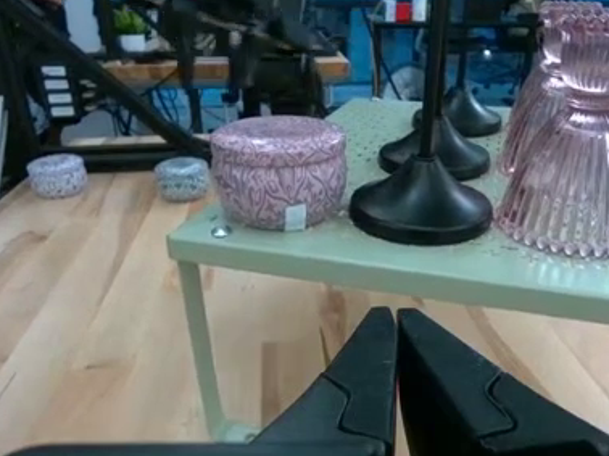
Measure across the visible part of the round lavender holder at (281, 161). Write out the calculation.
Actual size ≈ 5.8 cm
Edges: (213, 173), (345, 173)
Size in the image = 345 - 213 = 132 px
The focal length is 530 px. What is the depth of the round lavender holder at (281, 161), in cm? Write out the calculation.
Depth = focal length · actual size / size in the image = 530 · 5.8 / 132 = 23.3 cm
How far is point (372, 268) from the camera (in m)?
0.21
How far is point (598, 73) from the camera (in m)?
0.20
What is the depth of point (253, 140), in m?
0.22
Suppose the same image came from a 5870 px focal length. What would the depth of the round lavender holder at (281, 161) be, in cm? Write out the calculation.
Depth = focal length · actual size / size in the image = 5870 · 5.8 / 132 = 257.9 cm
